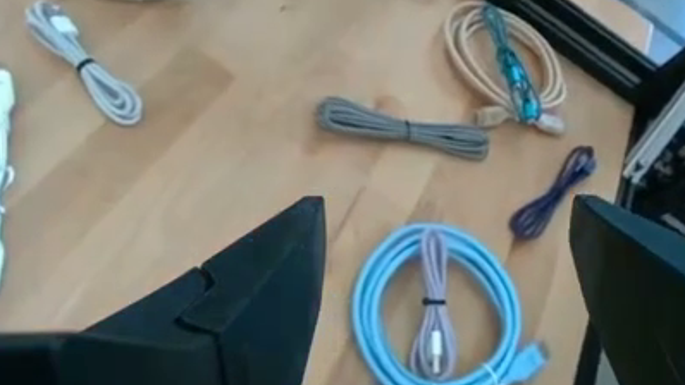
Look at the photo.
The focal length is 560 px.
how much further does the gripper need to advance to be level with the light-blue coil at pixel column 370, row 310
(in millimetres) 234 mm
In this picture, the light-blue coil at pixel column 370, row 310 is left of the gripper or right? Left
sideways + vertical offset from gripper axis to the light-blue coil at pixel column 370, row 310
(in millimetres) 29 mm left, 213 mm down
